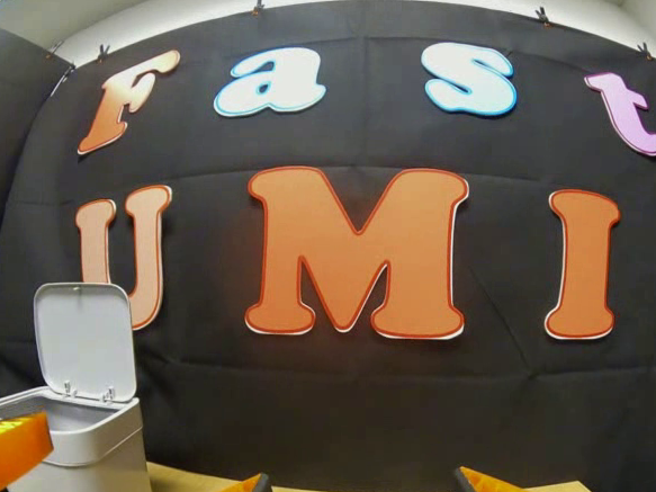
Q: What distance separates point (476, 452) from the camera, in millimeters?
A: 599 mm
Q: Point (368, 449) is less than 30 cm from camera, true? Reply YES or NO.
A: NO
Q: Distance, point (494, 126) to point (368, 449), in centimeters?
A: 83.7 cm
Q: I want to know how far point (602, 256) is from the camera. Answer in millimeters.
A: 639 mm
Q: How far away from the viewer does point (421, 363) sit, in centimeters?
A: 64.2 cm
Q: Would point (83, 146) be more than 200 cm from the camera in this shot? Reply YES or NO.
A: NO
